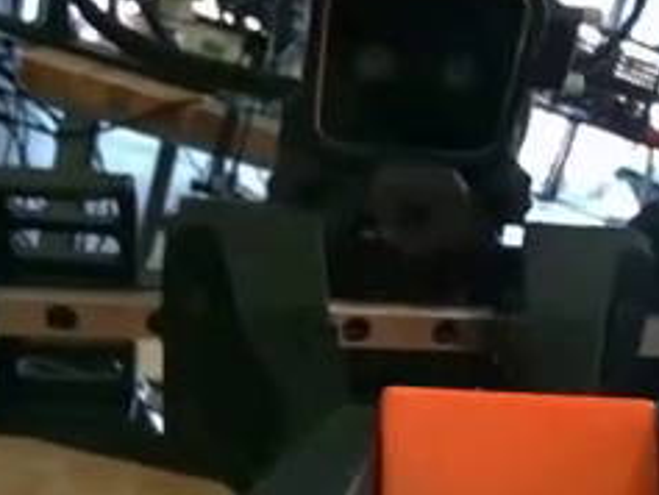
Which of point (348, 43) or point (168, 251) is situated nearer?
point (168, 251)

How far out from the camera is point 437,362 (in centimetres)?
20.3

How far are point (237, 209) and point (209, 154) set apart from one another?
53.50 inches

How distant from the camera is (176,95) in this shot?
5.072ft

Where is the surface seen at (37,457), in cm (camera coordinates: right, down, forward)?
(-16.9, 12.3, 54.8)

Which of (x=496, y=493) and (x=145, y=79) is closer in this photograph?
(x=496, y=493)

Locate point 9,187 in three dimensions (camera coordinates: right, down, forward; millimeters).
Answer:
(-60, -11, 182)

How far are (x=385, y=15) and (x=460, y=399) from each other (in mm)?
114

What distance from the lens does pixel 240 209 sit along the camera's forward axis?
17.4 cm

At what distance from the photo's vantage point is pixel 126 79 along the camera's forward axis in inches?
62.04

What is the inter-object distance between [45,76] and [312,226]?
4.884ft

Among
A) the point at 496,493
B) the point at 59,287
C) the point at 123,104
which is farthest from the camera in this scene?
the point at 123,104

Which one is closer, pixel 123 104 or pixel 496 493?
pixel 496 493

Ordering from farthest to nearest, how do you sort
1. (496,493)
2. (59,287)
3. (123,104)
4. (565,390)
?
1. (123,104)
2. (59,287)
3. (565,390)
4. (496,493)

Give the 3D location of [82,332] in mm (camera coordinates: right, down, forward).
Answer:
(-49, 17, 191)

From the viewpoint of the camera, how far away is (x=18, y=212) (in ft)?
0.627

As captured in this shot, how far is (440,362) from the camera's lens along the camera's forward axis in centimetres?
20.3

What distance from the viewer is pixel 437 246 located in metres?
0.201

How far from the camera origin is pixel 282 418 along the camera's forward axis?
152 mm

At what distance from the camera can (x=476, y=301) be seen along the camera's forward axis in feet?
0.661

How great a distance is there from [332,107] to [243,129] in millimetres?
1308

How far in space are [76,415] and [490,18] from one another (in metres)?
0.124

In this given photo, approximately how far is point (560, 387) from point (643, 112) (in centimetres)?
393.3
